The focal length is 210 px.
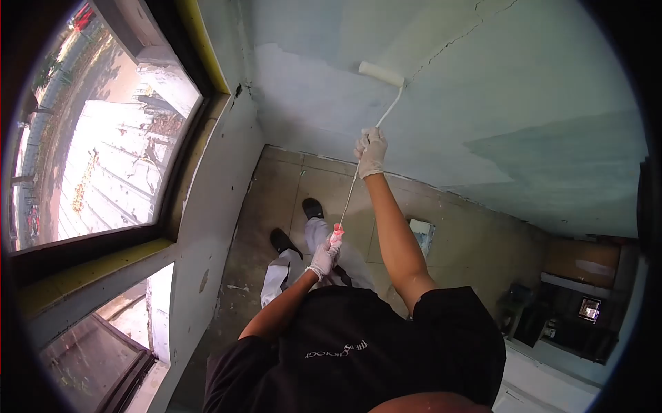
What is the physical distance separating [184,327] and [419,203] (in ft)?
5.98

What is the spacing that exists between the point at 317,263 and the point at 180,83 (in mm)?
927

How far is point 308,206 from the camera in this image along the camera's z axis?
1.45 m

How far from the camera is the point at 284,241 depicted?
1.38 meters

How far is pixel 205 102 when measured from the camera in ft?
1.67

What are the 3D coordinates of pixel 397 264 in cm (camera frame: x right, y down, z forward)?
(14.4, 11.5, 43.3)

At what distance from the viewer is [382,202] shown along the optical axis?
1.553 feet

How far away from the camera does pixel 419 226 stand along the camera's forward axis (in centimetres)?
165.4

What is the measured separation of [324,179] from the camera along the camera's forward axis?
1.50 m

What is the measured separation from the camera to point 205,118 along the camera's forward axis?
1.775 ft

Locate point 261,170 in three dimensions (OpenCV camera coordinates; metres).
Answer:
(-0.468, -0.276, 1.367)

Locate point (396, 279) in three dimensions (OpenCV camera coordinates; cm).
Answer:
(14.3, 14.9, 42.9)

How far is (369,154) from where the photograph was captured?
0.47m

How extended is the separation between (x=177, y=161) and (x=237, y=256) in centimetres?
100.7

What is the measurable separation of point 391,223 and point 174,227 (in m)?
0.62

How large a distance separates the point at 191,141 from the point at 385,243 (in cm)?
62.2

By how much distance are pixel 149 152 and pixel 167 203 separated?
1541 mm

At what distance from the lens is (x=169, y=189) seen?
490 millimetres
